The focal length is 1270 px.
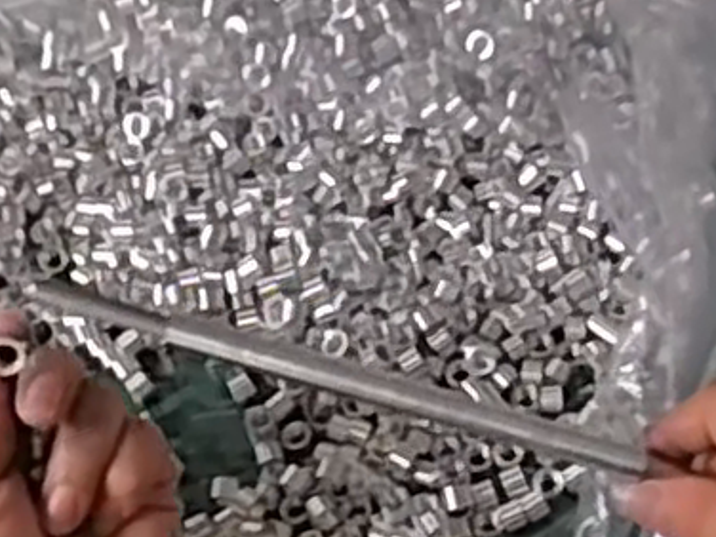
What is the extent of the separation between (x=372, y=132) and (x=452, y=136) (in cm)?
3.6

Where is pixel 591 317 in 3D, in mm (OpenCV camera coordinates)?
(94, 19, 503)

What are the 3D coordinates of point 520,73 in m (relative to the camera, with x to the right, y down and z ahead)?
(0.071, -0.084, 0.546)

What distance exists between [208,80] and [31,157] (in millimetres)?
85

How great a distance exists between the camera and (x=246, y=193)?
21.74 inches

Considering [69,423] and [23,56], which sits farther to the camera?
[23,56]

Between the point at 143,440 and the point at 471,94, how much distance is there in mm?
220

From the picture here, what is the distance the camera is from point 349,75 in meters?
0.567

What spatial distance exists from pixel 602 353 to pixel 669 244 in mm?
53

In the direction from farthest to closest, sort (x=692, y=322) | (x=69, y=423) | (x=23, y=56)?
(x=23, y=56)
(x=692, y=322)
(x=69, y=423)

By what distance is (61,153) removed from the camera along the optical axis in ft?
1.904

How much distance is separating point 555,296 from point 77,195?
21.6 centimetres

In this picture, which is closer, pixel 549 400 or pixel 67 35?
pixel 549 400

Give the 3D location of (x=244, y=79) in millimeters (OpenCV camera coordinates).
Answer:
(-49, -84, 572)

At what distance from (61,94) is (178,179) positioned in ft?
0.241

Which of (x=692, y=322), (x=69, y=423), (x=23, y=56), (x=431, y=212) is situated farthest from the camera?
(x=23, y=56)

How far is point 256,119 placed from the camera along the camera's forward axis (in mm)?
572

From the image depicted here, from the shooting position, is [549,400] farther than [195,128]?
No

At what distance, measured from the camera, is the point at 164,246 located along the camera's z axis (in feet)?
1.786

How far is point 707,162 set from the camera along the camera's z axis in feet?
1.698

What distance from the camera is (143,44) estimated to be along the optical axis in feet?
1.919

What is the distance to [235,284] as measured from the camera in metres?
0.530

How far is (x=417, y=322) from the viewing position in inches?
20.11
